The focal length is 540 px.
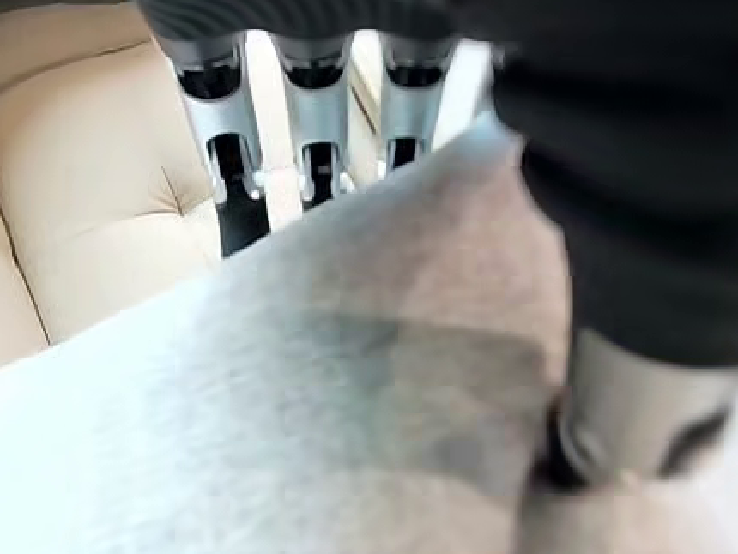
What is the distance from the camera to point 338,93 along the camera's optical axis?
0.457 ft

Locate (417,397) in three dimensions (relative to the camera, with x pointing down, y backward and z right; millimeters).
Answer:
(21, -94, 9)

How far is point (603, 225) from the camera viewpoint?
5.9 cm

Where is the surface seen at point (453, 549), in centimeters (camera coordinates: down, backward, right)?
(4.2, -8.3, 1.3)

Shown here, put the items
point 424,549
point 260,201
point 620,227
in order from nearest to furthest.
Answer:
point 620,227 → point 424,549 → point 260,201

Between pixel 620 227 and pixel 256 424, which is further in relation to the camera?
pixel 256 424

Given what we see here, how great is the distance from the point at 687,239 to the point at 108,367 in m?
0.091

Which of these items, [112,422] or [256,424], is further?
[256,424]

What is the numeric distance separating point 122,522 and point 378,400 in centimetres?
4.2

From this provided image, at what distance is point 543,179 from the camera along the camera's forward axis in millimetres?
65

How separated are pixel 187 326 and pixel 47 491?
3.7cm

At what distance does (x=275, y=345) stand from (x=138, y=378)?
23 mm

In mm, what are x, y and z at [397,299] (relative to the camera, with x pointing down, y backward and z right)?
(4, -100, 5)

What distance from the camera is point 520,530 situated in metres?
0.084

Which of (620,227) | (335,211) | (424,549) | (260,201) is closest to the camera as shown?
(620,227)

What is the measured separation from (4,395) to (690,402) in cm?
9.1

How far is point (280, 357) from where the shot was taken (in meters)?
0.096

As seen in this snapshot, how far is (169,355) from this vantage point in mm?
97

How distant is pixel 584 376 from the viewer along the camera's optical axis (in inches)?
2.98

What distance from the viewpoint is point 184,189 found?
0.562 meters

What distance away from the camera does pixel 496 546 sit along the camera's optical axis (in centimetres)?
8.3

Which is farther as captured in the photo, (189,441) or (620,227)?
(189,441)
